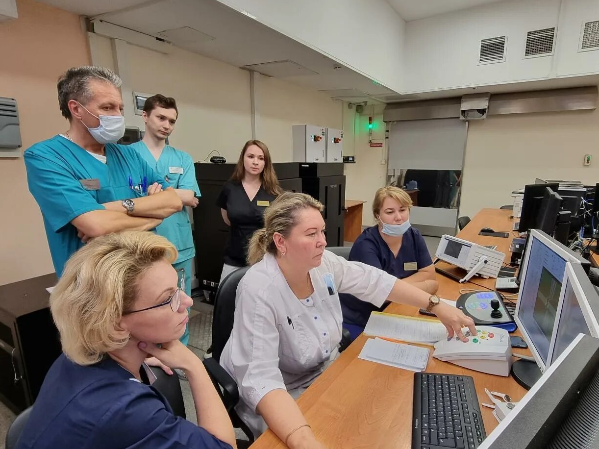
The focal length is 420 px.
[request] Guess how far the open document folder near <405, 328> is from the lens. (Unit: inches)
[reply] 51.8 inches
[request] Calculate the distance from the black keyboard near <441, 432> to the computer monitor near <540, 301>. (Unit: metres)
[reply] 0.409 metres
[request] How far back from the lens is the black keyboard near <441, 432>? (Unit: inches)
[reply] 34.2 inches
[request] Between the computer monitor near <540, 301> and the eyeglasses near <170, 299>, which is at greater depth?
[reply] The computer monitor
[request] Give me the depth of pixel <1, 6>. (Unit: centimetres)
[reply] 168.9 centimetres
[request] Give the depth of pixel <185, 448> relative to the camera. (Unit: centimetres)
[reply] 74.2 centimetres
